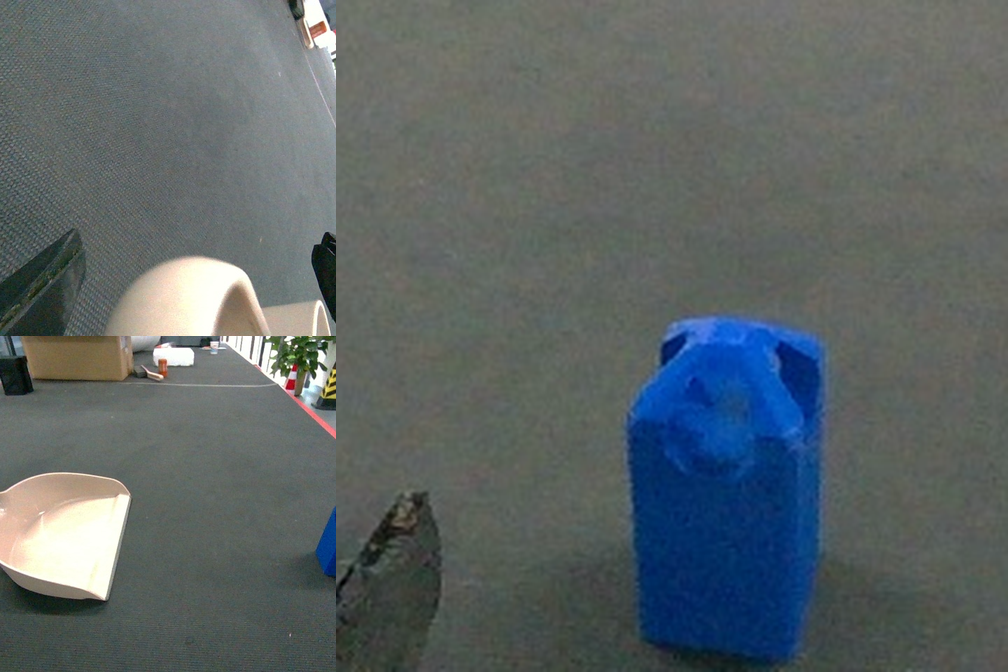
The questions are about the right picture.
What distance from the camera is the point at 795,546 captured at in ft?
1.08

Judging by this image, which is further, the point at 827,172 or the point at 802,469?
the point at 827,172

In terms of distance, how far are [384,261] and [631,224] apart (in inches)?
4.37

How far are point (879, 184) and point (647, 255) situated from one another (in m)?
0.13

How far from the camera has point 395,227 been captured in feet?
1.95

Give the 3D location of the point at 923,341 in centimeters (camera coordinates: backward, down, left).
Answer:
(-49.6, 0.2, -10.1)

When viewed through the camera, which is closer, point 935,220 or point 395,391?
point 395,391

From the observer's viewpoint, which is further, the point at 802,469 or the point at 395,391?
the point at 395,391

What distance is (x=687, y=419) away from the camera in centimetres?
31.8

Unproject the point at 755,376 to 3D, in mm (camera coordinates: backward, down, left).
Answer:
(-320, 10, -22)

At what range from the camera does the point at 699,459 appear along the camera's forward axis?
320 millimetres

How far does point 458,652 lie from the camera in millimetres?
374

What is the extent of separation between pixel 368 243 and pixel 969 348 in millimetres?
275

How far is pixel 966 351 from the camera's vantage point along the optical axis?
48.8 cm

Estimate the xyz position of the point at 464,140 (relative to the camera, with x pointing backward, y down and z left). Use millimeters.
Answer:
(-673, -105, 109)

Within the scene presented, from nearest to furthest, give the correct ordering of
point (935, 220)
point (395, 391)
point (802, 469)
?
1. point (802, 469)
2. point (395, 391)
3. point (935, 220)

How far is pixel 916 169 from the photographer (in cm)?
63.2

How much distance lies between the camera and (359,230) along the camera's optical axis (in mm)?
592

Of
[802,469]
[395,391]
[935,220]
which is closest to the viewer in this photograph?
[802,469]

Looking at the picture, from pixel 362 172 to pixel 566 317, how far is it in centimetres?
18.2

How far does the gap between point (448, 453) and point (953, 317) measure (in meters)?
0.21

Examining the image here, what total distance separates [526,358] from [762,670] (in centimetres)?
18.3

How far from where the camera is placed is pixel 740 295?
53.3 centimetres
